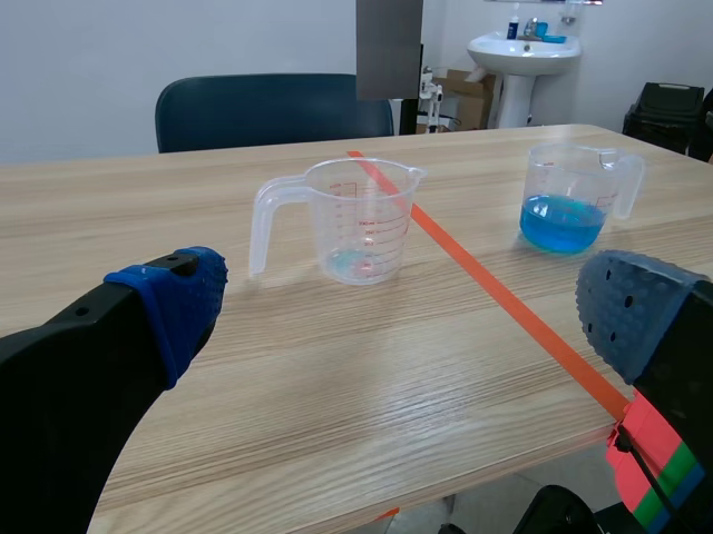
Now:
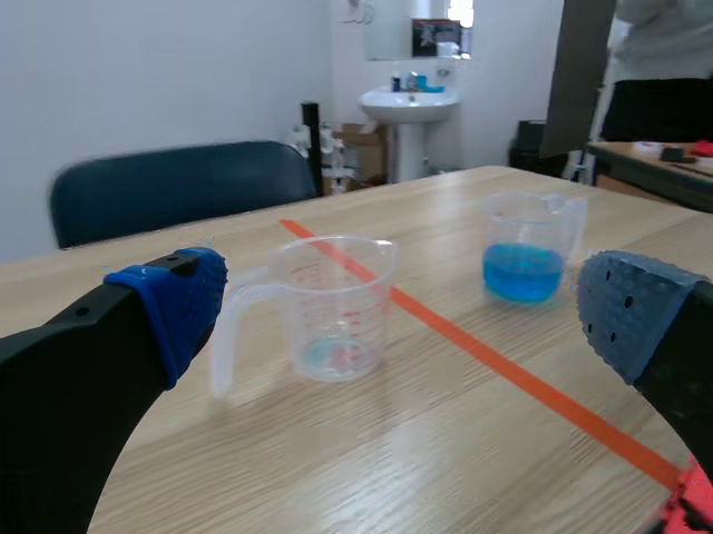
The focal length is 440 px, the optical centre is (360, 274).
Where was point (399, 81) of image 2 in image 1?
[516, 27]
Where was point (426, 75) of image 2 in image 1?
[548, 22]
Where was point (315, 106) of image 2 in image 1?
[421, 47]
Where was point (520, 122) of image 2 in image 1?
[648, 85]
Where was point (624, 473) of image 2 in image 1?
[580, 399]
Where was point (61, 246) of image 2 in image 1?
[161, 150]
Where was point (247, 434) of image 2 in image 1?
[268, 309]
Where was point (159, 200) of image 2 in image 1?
[247, 121]
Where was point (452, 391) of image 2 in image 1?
[451, 310]
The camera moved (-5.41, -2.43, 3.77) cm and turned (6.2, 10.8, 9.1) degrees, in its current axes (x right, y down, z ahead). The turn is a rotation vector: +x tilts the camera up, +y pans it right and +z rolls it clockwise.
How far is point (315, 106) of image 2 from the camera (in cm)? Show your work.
Same point in image 1: (421, 47)
Lens distortion: small
With the camera's turn undone = (421, 47) rotated by (-6.2, -10.8, -9.1) degrees = (306, 104)
Disparity in x = 306 - 315 = -9 px, too small to triangulate
Depth by eye ~ 202.4 cm
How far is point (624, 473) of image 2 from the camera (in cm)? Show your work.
Same point in image 1: (580, 399)
Lens distortion: small
With the camera's turn undone = (580, 399) rotated by (-6.2, -10.8, -9.1) degrees = (509, 411)
Disparity in x = 509 - 624 = -115 px
Pixels from centre = 509 - 360 = 149 px
Depth = (focal length * move right - pixels from centre * move ahead) / disparity = (440 * (-5.41) - 149 * 3.77) / (-115) = (-2380.4 - 561.73) / (-115) = -2942.13 / (-115) = 25.6 cm
